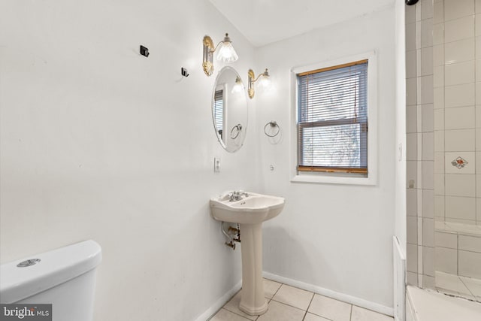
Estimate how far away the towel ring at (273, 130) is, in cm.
222.7
